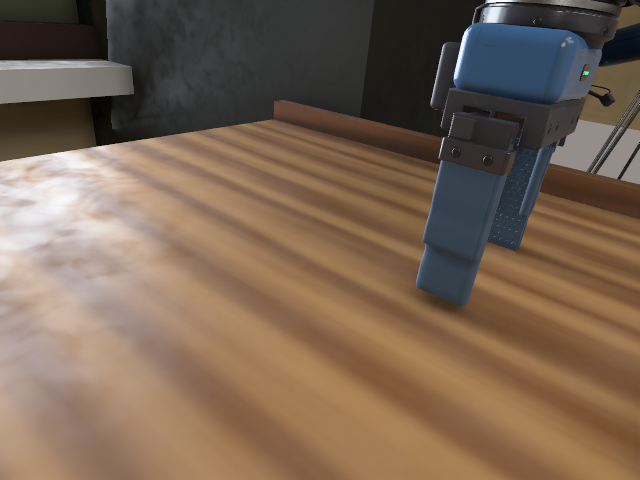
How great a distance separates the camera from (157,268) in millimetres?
253

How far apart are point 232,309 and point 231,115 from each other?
54.7 cm

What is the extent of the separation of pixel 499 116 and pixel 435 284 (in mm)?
90

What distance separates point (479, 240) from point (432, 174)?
0.848 ft

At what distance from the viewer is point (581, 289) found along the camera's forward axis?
273 mm

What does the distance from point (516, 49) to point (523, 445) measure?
16.3 centimetres

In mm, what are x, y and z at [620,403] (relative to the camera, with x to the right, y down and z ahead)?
(128, 70, 189)

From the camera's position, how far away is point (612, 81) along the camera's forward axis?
5.798m

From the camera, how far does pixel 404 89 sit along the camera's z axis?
629 millimetres

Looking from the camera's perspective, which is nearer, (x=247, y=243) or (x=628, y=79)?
(x=247, y=243)

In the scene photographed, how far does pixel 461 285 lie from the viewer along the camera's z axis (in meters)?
0.229

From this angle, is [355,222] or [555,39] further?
[355,222]

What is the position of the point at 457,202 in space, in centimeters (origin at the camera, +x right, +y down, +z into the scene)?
(6.6, -1.8, 21.5)

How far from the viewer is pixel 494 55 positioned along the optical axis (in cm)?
20.0

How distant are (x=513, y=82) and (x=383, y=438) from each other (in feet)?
0.526

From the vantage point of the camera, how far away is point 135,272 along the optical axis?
24.7 centimetres

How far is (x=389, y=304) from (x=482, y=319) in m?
0.049

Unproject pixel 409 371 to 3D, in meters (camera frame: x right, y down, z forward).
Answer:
(0.039, 0.058, 0.196)

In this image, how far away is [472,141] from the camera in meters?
0.204

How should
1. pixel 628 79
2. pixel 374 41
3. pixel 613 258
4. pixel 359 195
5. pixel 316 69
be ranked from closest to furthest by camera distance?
pixel 613 258
pixel 359 195
pixel 374 41
pixel 316 69
pixel 628 79

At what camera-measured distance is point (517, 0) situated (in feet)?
0.671

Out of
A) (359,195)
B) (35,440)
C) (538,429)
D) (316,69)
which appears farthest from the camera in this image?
(316,69)

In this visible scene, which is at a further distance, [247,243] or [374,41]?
[374,41]
